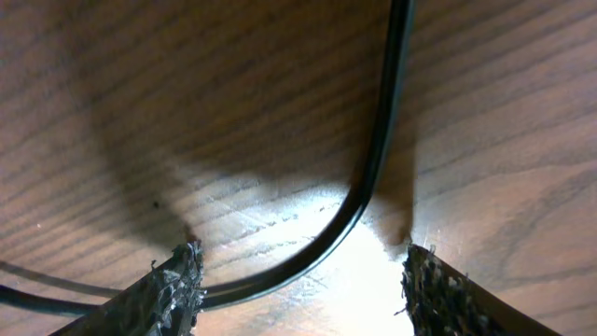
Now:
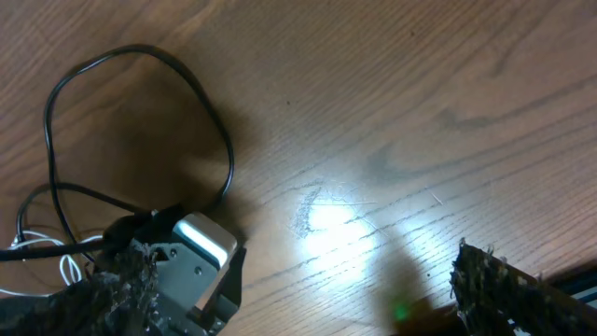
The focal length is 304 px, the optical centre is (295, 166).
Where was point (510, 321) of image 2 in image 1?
on the gripper
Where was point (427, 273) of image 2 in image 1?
out of view
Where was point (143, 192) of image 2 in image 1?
out of view
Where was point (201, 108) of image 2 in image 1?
out of view
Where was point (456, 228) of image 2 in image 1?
out of view
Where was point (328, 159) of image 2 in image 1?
out of view
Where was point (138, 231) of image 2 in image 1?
moved
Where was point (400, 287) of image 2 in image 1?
out of view
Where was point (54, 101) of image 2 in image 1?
out of view
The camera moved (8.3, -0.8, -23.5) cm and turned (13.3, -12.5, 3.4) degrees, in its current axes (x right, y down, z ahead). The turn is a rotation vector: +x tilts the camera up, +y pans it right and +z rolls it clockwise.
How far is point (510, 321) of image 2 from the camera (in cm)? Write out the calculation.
In image 1: it moves with the camera, so can't triangulate
Depth by eye ≈ 6.5 cm
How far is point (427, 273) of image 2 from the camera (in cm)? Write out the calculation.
In image 1: out of view, so can't triangulate
Depth by eye ≈ 31.0 cm
